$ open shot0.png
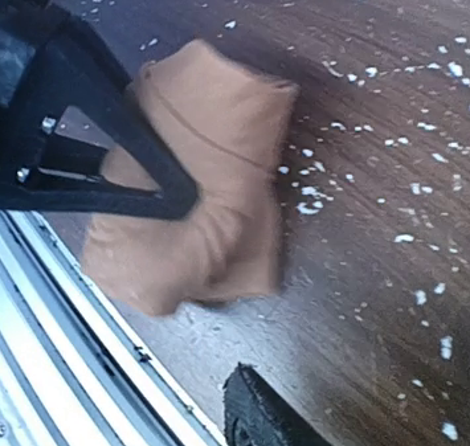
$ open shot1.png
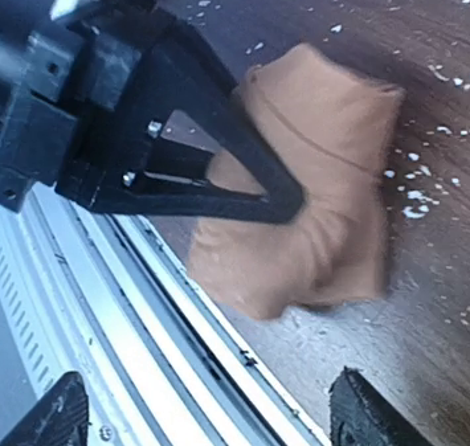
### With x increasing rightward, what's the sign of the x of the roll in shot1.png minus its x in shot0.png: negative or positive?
positive

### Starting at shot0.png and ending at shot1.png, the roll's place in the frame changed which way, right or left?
right

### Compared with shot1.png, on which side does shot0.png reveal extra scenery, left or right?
right

